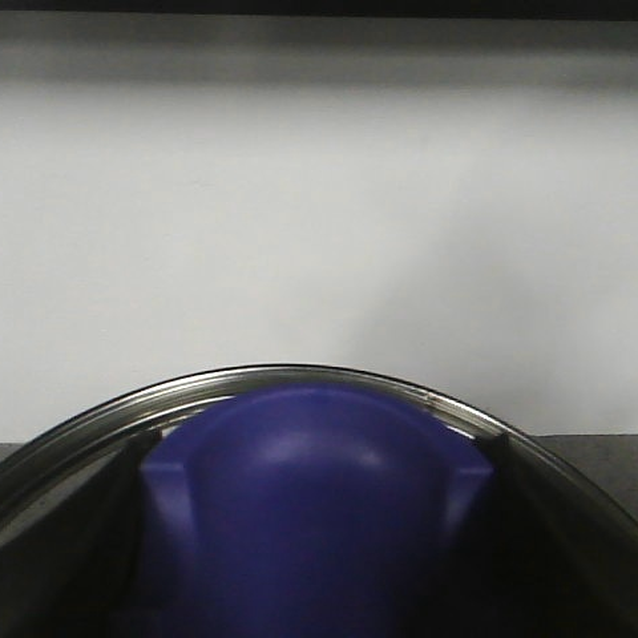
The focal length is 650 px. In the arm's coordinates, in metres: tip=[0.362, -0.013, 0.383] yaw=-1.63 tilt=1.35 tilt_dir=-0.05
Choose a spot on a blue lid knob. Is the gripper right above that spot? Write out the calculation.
Blue lid knob: at (315, 505)
Spot straight below the gripper: (320, 479)
Offset right in the image ≈ -0.002 m
Offset up in the image ≈ -0.008 m
Image right, in the arm's axes = (cos(yaw), sin(yaw)) = (cos(-1.63), sin(-1.63)) = (-0.059, -0.998)
Image up, in the arm's axes = (-sin(yaw), cos(yaw)) = (0.998, -0.059)
Move = offset right × image right + offset up × image up = -0.002 × (-0.059, -0.998) + (-0.008) × (0.998, -0.059) = (-0.008, 0.002) m
Goal = tip + move = (0.362, -0.013) + (-0.008, 0.002) = (0.354, -0.011) m
Length of the move = √((-0.008)² + 0.002²) = 0.008 m
Lined up (within 0.02 m)? 0.008 < 0.02, so yes
